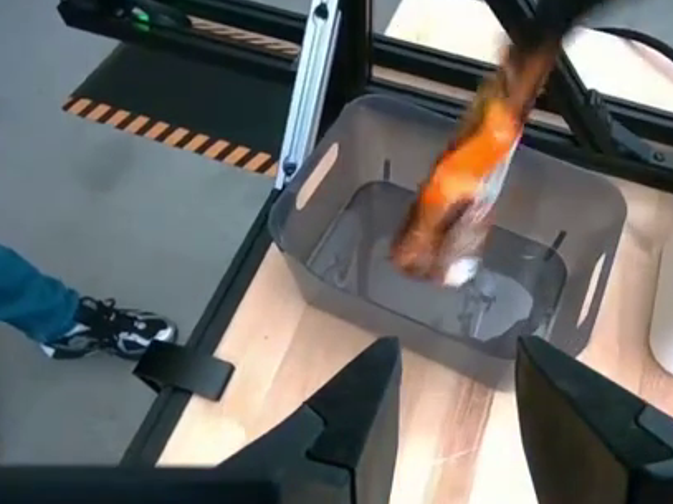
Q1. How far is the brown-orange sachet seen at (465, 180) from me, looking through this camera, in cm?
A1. About 23.5 centimeters.

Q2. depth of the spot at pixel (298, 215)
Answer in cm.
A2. Roughly 40.7 centimeters.

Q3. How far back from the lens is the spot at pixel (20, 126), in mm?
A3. Approximately 1620 millimeters.

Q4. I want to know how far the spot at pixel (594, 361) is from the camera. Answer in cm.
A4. It's 34.6 centimeters away.

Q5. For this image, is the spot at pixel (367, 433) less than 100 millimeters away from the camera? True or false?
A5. True

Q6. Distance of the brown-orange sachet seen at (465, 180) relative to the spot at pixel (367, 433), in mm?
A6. Around 185 millimeters, point to point.

